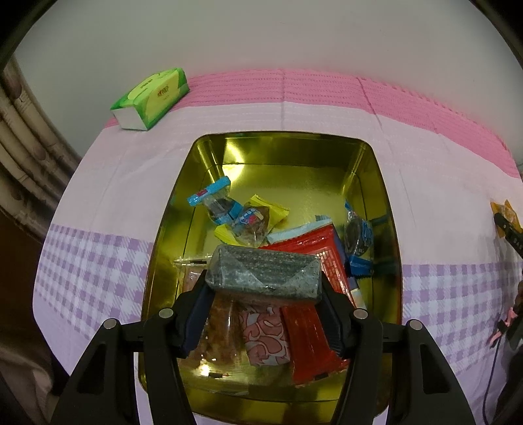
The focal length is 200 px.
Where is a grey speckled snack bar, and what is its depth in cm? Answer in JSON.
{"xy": [264, 274], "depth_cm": 9.0}
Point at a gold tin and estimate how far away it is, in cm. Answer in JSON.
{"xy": [389, 229], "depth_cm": 12.8}
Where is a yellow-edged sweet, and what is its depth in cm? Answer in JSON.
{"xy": [258, 219], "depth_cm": 16.2}
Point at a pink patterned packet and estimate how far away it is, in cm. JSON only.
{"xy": [264, 336], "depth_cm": 11.8}
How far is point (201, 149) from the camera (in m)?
0.187
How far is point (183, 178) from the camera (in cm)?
16.4
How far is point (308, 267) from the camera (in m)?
0.092
